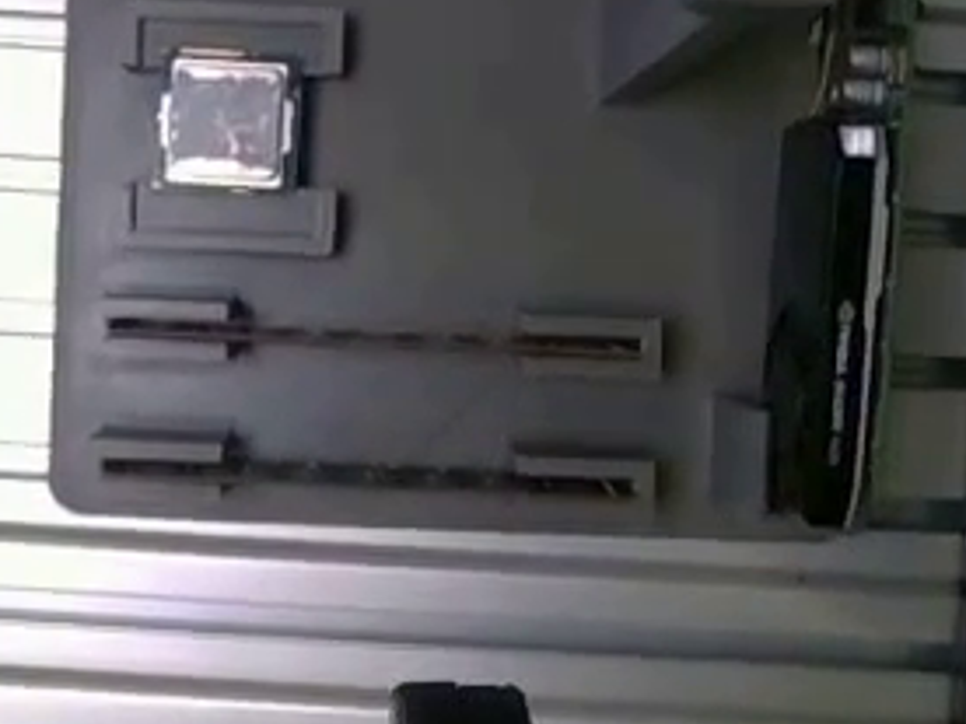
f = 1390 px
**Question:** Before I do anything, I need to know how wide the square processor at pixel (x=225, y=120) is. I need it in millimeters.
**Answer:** 36 mm wide.

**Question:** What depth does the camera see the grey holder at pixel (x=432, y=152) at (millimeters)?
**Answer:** Maybe 369 mm.

